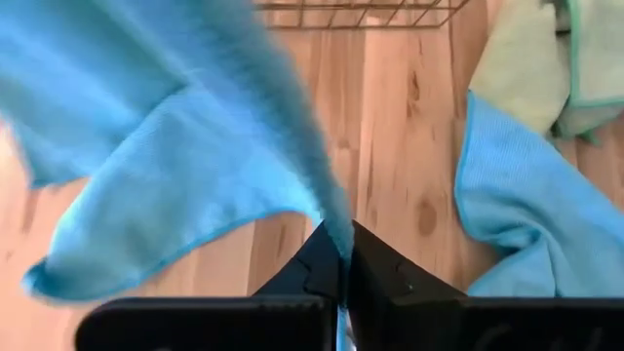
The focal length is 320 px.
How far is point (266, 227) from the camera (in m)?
0.251
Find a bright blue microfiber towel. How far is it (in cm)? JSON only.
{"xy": [533, 210], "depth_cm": 24.6}
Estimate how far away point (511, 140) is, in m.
0.250
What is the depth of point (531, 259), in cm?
22.4
